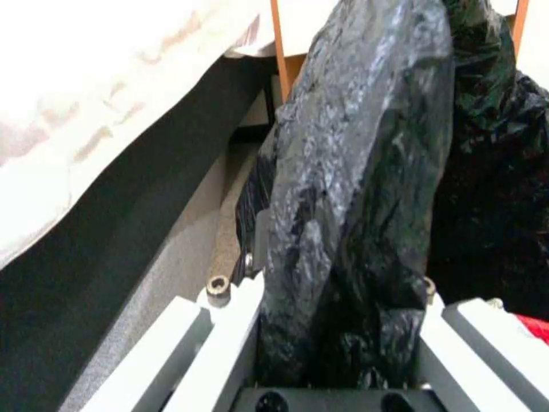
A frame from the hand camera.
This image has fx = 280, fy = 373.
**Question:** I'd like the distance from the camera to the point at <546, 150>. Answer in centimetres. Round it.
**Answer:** 17cm

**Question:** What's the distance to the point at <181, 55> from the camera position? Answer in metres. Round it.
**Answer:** 0.29m

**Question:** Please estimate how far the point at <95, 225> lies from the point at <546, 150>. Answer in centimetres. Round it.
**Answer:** 34cm

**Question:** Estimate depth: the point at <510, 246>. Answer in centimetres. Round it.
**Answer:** 20cm

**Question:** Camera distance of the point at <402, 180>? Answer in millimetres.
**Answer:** 64mm

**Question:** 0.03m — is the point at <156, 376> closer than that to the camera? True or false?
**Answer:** false

